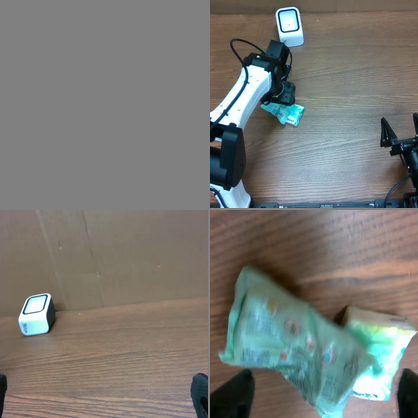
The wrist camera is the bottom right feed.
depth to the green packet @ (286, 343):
130 millimetres
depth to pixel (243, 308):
125 millimetres
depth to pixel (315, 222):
136 millimetres
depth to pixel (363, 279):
151 millimetres
